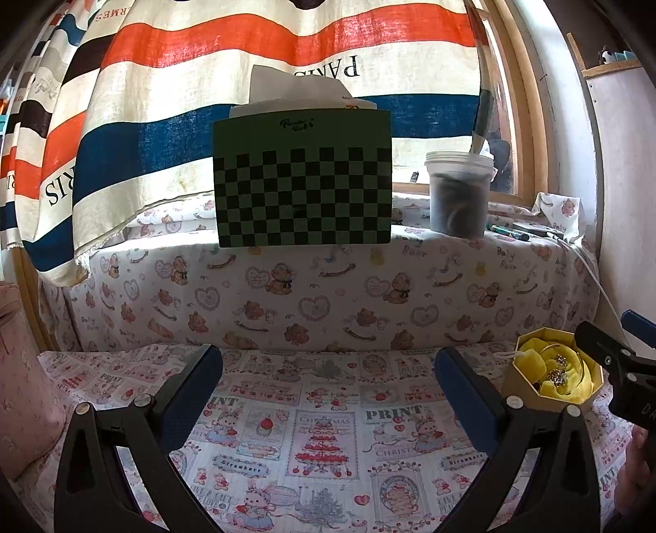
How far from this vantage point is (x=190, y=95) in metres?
0.205

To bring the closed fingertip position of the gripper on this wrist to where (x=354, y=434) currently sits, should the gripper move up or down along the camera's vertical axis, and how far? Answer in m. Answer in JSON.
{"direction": "down", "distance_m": 0.100}

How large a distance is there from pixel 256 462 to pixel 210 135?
12.44 inches

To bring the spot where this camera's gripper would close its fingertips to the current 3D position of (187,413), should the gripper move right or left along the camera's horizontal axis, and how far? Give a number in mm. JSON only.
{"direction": "left", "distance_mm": 48}

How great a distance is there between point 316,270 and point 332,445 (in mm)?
173

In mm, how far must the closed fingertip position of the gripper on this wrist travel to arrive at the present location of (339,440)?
111

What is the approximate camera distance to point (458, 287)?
272 mm

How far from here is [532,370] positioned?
0.169 m

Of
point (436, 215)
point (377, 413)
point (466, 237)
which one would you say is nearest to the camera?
point (377, 413)

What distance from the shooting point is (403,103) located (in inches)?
10.30

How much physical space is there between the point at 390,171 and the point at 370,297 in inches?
5.37

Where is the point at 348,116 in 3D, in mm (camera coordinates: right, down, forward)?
(20, -142, 194)

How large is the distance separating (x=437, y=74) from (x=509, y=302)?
31.3cm

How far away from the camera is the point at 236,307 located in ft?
0.927

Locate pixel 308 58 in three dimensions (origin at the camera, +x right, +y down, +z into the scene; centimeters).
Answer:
(-2.8, -33.6, 28.7)

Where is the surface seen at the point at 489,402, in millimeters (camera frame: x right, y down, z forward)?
(53, 41, 61)

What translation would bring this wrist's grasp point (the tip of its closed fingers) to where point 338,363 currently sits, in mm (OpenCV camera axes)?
(15, 68, 146)

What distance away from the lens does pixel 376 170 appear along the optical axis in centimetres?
21.2

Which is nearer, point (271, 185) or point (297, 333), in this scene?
point (271, 185)

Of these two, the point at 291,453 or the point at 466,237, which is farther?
the point at 466,237

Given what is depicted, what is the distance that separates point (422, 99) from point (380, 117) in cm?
12.0

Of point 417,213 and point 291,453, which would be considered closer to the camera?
point 291,453

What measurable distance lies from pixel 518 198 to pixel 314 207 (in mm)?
436

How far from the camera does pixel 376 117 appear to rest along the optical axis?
194mm

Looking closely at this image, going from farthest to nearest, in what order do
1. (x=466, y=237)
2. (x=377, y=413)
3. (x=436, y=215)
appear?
(x=436, y=215)
(x=466, y=237)
(x=377, y=413)

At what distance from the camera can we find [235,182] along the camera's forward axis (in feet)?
0.711

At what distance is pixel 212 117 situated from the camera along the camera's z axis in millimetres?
220
